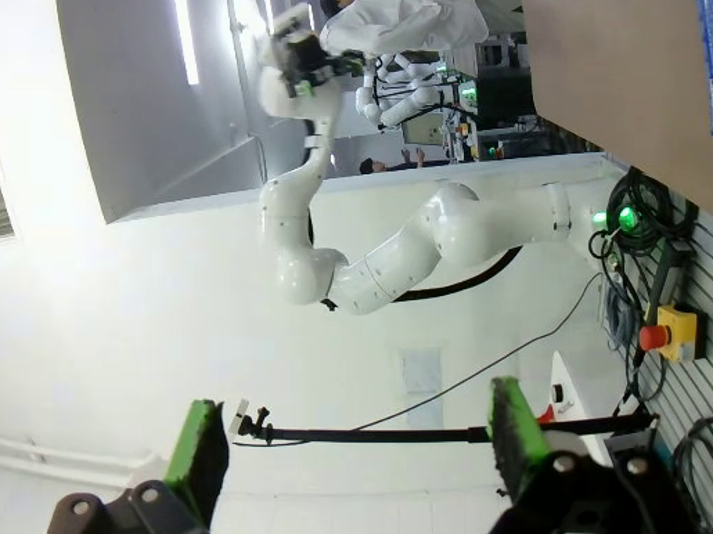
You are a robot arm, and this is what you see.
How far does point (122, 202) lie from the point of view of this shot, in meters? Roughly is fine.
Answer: 2.1
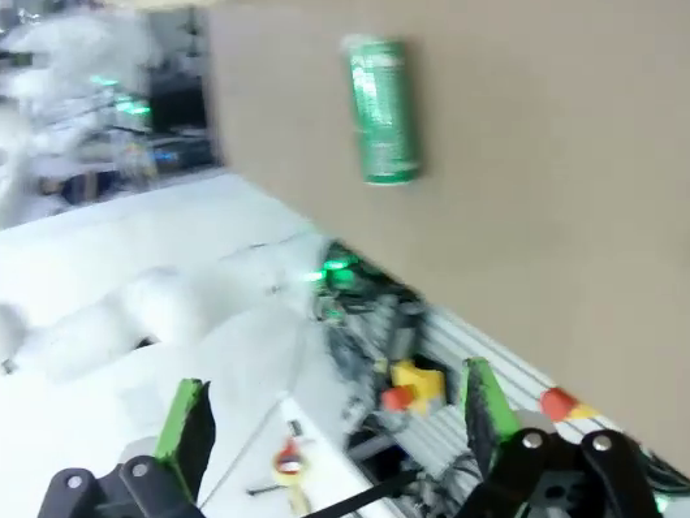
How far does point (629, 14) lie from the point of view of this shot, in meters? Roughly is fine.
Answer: 0.2
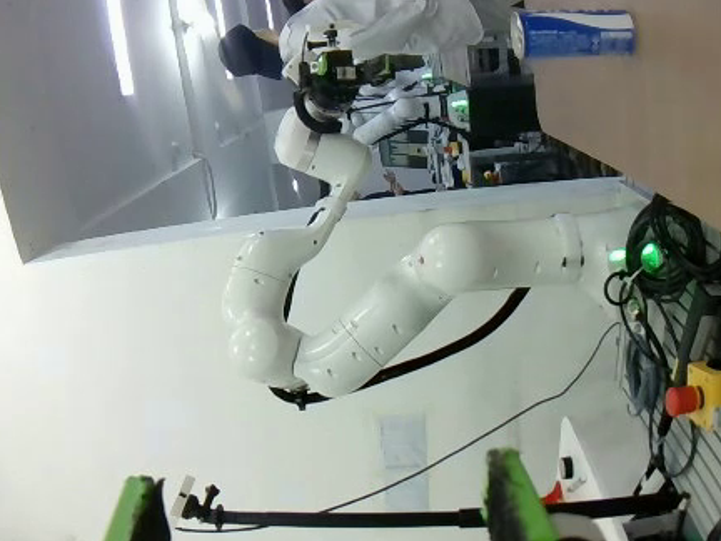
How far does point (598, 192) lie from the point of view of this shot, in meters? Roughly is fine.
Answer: 1.9
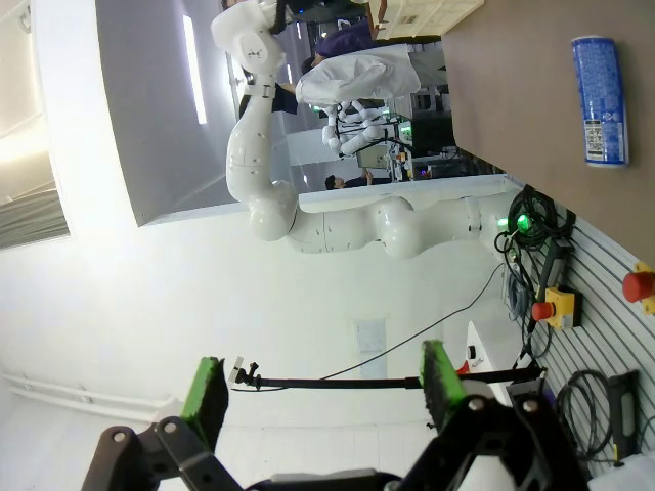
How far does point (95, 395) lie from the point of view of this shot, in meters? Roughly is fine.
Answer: 2.5
